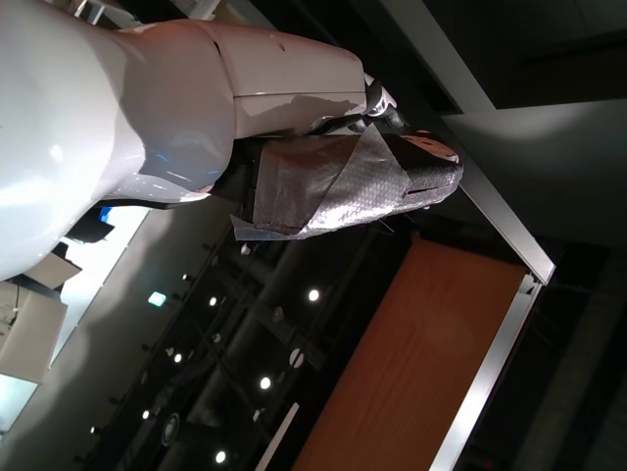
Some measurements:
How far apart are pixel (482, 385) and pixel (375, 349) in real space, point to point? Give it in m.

About 0.217 meters

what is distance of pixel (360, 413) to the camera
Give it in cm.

About 68.9 centimeters

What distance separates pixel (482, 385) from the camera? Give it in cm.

About 56.5 centimeters

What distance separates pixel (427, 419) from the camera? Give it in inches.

About 23.3 inches

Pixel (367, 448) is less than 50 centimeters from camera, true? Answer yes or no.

No

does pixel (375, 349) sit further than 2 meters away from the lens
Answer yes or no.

No

